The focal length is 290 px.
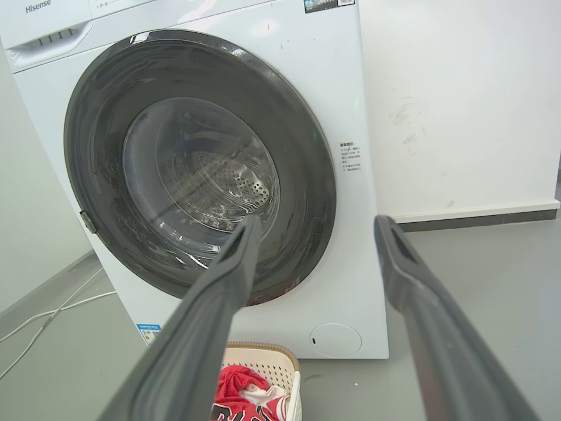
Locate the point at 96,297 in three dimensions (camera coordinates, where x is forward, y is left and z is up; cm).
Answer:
(121.9, 73.1, -34.5)

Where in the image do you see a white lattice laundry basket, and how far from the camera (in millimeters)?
[274, 362], 595 millimeters

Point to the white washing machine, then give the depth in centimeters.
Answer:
[344,88], 40.4 centimeters

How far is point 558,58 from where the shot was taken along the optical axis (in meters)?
0.757

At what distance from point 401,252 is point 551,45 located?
1.133 meters

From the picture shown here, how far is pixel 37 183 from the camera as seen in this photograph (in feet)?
4.140

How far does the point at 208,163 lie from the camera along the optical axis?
1.823ft

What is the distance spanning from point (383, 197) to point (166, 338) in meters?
1.091

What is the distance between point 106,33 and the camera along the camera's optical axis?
45.9cm

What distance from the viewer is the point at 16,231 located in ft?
3.867

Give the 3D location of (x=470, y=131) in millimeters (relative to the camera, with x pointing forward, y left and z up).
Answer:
(907, -641, 268)

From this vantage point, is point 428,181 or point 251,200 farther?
point 428,181

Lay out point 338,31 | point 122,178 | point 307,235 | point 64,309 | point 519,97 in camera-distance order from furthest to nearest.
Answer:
1. point 64,309
2. point 519,97
3. point 122,178
4. point 307,235
5. point 338,31

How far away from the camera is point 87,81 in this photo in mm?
468

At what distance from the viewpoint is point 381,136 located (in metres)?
0.982

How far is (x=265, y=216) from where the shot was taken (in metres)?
0.558

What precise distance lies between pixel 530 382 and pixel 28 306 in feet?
5.366

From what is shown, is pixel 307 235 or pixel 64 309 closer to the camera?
pixel 307 235

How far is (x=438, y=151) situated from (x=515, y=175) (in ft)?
0.941
